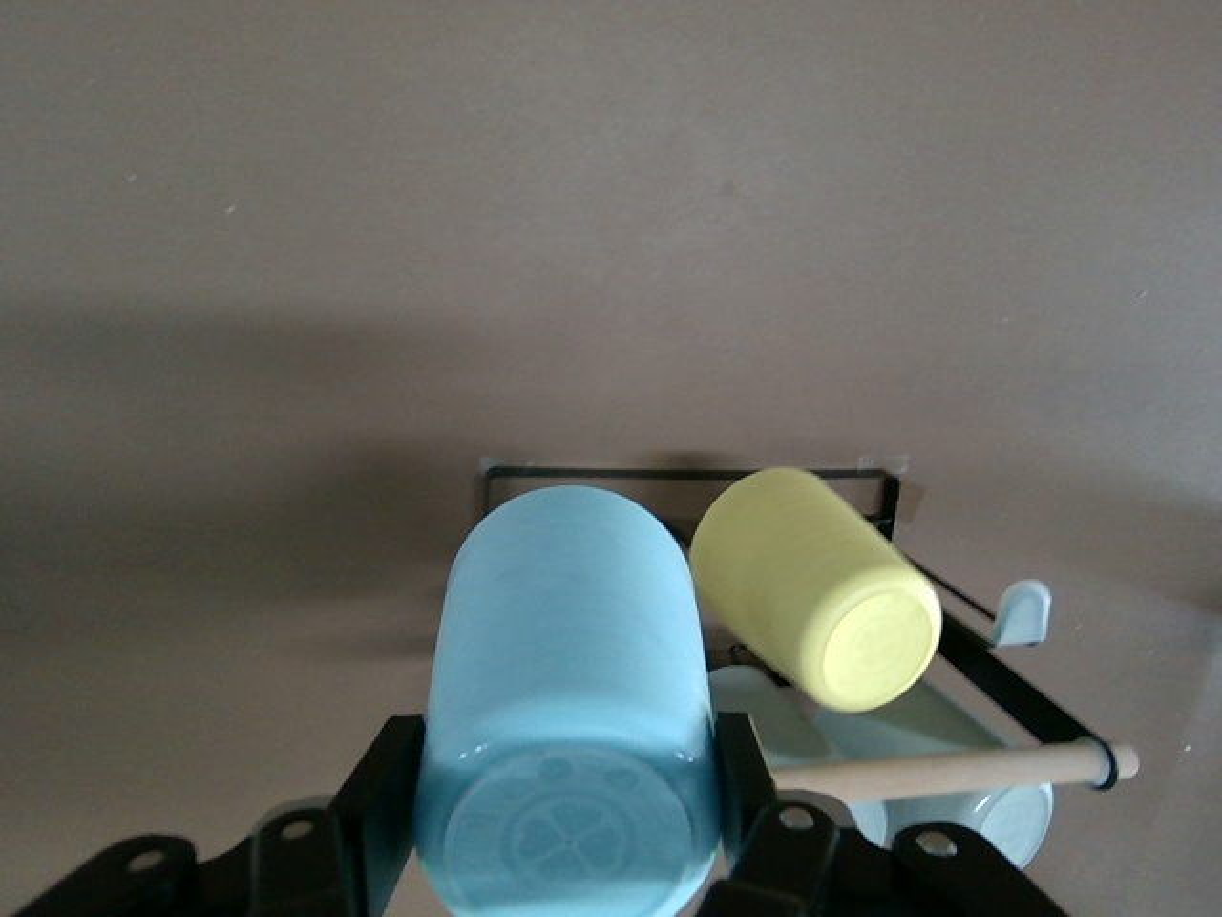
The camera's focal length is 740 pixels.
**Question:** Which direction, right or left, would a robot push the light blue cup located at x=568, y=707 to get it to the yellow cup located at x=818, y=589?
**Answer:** right

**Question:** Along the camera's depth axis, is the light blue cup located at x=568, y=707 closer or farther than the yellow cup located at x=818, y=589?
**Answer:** closer

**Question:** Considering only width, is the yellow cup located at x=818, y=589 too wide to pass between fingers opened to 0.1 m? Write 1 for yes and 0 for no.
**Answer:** 0

